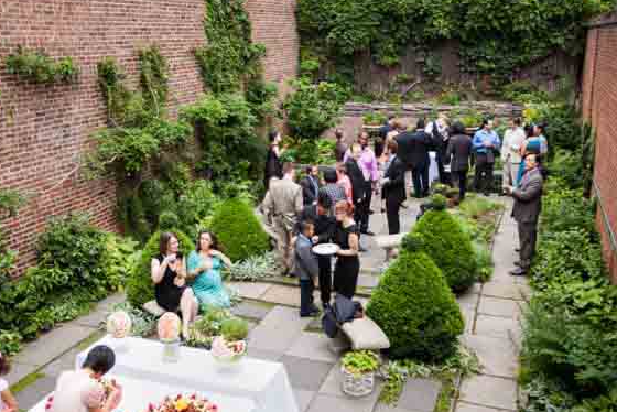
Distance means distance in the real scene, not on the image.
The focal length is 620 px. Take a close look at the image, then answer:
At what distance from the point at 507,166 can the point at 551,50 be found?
8.36 m

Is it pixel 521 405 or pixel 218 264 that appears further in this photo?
pixel 218 264

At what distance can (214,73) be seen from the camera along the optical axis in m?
14.6

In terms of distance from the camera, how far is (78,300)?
935 cm

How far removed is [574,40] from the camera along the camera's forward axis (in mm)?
19886

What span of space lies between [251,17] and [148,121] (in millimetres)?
6489

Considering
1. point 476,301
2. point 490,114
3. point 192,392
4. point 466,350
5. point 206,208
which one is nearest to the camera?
point 192,392

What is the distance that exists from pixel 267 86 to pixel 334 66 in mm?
5684

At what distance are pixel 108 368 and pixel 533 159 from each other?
23.9ft

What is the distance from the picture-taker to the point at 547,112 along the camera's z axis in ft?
59.8

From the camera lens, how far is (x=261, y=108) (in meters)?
16.3

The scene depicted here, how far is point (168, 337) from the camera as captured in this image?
659cm

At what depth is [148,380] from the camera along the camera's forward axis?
19.1 feet

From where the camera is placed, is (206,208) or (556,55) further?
(556,55)

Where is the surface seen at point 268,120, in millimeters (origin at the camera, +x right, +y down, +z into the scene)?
(-1135, -2390, 17363)

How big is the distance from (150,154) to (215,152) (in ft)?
8.29

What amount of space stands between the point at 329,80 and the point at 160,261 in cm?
1535

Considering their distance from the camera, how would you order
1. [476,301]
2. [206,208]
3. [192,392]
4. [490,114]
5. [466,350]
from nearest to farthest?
[192,392] < [466,350] < [476,301] < [206,208] < [490,114]

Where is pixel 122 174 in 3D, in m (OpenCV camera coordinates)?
(-3.50, -0.59, 11.59)

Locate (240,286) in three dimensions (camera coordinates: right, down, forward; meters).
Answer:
(-1.09, 1.31, 9.90)

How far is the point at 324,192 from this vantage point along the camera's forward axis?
917cm

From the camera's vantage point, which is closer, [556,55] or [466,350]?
[466,350]

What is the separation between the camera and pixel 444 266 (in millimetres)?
9015
